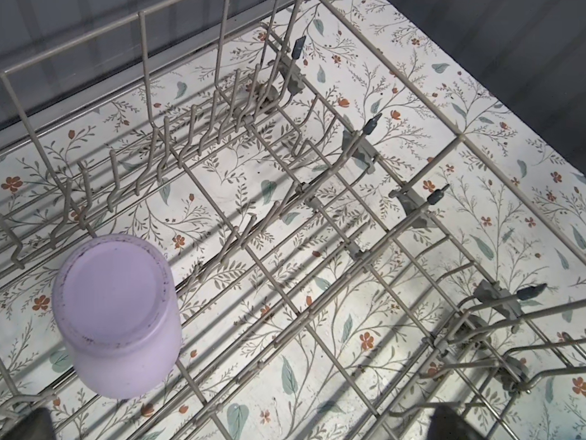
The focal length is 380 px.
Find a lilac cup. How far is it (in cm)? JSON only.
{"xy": [115, 293], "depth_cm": 19.3}
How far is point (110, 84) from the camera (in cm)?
47.4
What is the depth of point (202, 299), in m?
0.375
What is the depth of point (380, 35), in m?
0.577
